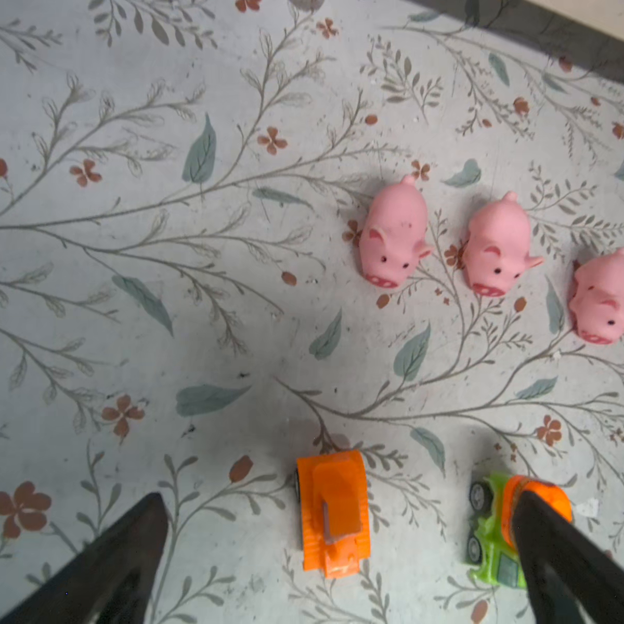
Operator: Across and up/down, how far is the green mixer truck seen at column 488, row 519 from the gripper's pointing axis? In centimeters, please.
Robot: Right: 7.1 centimeters, then down: 6.8 centimeters.
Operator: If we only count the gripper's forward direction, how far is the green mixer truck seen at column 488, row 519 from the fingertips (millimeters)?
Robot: 45 millimeters.
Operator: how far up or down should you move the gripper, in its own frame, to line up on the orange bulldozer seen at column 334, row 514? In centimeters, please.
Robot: Down: 3.3 centimeters.
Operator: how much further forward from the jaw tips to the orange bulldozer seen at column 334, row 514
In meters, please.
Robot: 0.024 meters.
